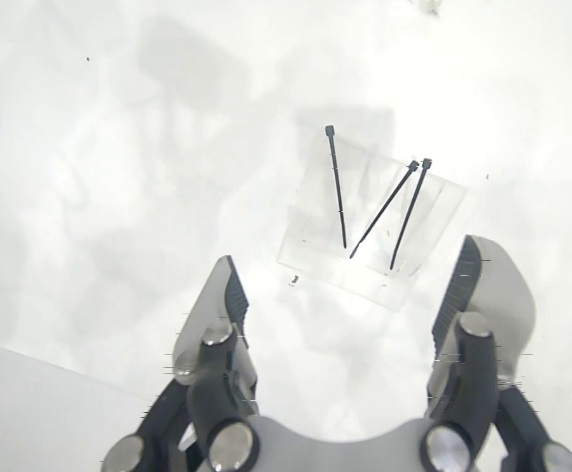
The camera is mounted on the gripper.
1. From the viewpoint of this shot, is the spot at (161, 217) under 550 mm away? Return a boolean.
true
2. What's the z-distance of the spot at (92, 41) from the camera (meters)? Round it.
0.23 m
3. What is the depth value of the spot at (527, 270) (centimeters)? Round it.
18 cm
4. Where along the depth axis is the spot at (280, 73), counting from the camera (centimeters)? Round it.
20 cm
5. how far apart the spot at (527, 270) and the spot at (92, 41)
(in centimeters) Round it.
35 cm
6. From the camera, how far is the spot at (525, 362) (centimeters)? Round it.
20 cm
